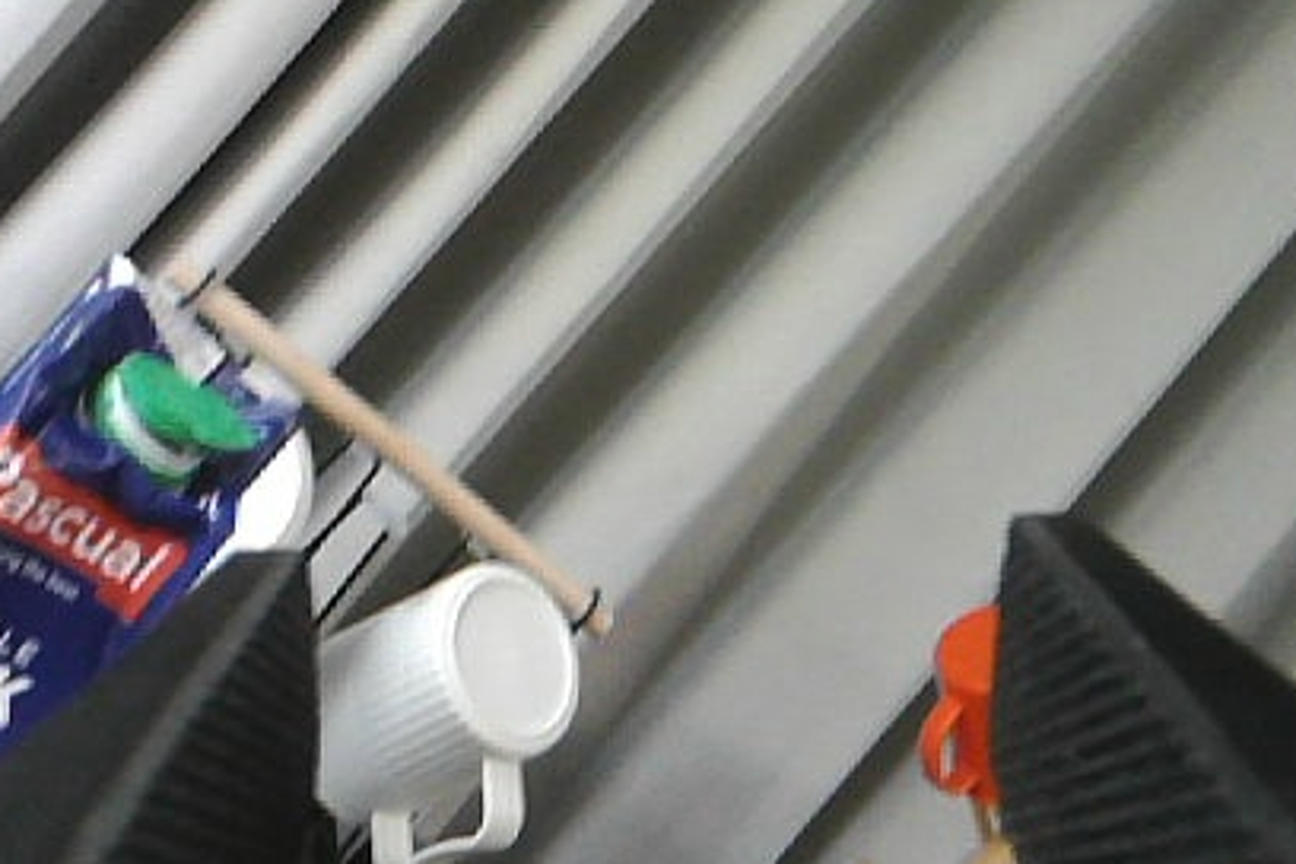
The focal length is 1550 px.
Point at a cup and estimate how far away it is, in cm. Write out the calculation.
Pixel: (446, 687)
Edge pixels: (389, 607), (511, 841)
Size in the image = √((511 - 389)² + (841 - 607)²) = 264 px
True size ≈ 10.3 cm
Distance = focal length × true size / size in the image = 1550 × 10.3 / 264 = 60.5 cm
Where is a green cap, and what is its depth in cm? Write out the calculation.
Pixel: (157, 411)
Edge pixels: (113, 372), (210, 453)
Size in the image = √((210 - 113)² + (453 - 372)²) = 126 px
True size ≈ 2.9 cm
Distance = focal length × true size / size in the image = 1550 × 2.9 / 126 = 35.7 cm
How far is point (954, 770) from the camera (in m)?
0.751
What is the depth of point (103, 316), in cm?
36.3
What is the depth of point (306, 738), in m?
0.112
